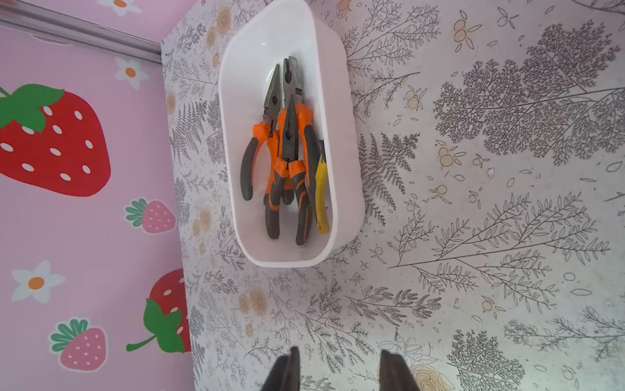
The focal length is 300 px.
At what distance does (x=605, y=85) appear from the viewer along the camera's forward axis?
185 mm

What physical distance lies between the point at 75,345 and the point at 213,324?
237 mm

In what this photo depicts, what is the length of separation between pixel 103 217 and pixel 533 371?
2.303 feet

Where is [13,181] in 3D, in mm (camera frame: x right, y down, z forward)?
(-487, -20, 539)

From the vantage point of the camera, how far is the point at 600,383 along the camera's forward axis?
19.1 centimetres

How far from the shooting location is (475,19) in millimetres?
240

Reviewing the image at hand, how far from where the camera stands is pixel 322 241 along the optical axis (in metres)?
0.359

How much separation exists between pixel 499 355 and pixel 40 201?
0.706m

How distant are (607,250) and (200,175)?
56.9 centimetres

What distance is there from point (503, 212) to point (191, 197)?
21.29 inches

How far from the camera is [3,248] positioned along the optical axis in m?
0.521

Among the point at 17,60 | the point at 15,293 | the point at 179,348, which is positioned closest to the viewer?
the point at 15,293

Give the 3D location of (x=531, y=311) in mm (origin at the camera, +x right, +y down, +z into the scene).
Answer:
(169, 84, 219)

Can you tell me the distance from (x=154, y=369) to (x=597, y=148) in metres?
0.775

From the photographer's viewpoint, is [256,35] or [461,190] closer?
[461,190]

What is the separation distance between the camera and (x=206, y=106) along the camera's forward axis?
0.559 metres

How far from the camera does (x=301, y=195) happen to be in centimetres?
36.2

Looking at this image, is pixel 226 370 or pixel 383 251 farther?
pixel 226 370

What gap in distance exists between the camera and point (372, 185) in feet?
1.040

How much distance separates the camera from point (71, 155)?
59.6 cm

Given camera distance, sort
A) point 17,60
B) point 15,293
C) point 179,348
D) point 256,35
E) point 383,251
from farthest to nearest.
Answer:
point 179,348, point 17,60, point 15,293, point 256,35, point 383,251

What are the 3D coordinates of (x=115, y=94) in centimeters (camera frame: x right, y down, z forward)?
(-39.9, -19.2, 65.8)

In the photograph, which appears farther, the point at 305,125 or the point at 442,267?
the point at 305,125
